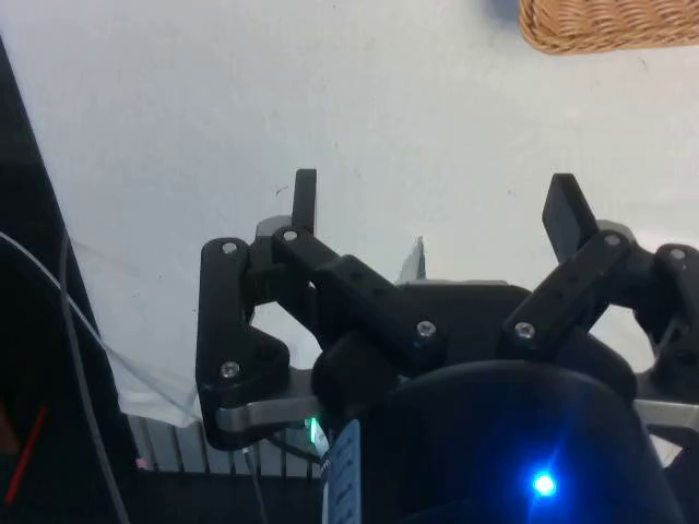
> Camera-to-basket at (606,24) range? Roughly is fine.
Approximately 484 millimetres.
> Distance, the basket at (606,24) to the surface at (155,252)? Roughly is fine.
My estimate is 495 millimetres.
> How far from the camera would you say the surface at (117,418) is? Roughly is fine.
About 967 millimetres.
